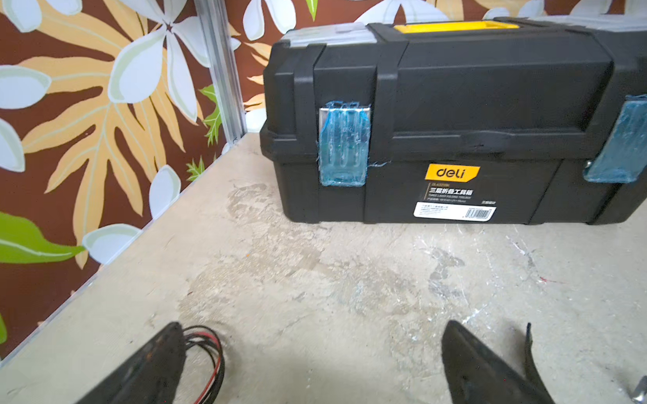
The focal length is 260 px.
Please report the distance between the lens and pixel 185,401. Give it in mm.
192

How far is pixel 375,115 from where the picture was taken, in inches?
9.0

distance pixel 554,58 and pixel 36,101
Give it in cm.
46.7

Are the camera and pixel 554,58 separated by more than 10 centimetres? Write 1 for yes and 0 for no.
1

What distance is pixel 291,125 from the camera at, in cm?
24.1

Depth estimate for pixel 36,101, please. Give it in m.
0.243

